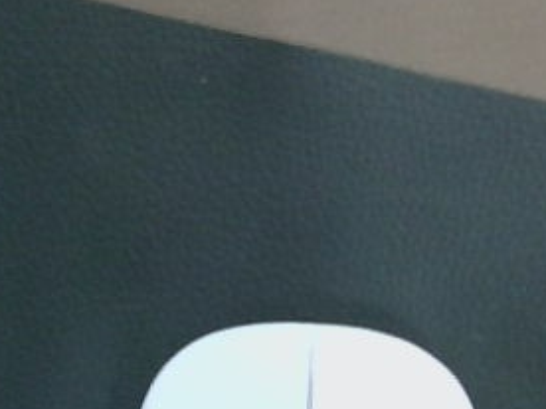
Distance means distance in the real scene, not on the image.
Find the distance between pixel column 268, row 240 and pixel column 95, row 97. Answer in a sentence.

It's about 3.9 cm.

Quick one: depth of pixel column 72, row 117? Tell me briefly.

Roughly 16.0 cm from the viewpoint.

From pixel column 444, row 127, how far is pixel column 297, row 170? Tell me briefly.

Around 2.6 cm, point to point.

